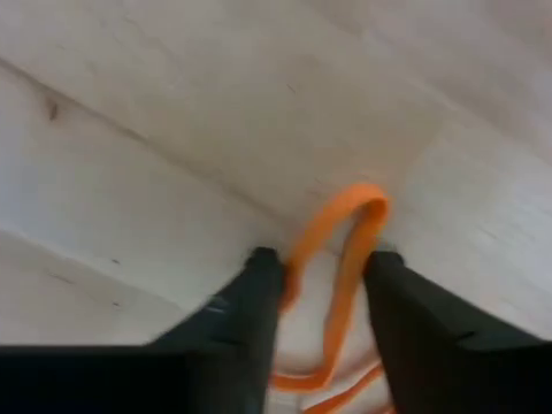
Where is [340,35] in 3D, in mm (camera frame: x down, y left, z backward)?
(-35, -13, -76)

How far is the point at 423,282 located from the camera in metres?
0.081

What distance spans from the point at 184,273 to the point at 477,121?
0.272 feet

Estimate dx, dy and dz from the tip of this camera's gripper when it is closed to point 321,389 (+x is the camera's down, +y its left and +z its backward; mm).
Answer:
(42, 1, -13)

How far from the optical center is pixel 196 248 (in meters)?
0.100

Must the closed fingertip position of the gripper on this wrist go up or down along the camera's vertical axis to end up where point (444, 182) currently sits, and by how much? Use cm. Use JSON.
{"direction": "up", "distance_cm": 2.3}

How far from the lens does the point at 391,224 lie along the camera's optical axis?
0.309ft

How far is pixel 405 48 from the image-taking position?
0.076 meters

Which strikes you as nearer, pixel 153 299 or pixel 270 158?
pixel 270 158

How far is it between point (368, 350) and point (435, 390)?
0.159 ft

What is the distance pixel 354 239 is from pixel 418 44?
4.8 centimetres

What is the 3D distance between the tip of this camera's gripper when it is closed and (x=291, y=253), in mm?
16

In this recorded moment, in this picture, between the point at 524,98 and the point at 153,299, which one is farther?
the point at 153,299

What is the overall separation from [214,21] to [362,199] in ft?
0.169

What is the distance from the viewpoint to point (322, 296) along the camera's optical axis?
0.105m

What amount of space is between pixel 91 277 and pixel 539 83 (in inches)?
4.78

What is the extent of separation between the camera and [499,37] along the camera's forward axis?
0.074 meters

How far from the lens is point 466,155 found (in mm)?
85

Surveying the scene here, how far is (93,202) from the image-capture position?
96mm

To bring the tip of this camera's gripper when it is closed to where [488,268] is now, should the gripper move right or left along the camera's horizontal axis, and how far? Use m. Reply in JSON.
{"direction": "right", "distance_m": 0.042}

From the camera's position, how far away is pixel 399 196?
9.1cm

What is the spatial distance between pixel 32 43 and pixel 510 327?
4.26 inches

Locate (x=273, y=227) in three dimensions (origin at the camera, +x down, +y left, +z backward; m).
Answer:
(0.005, 0.001, -0.096)

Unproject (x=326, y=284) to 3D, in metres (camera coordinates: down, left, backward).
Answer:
(0.021, -0.014, -0.103)
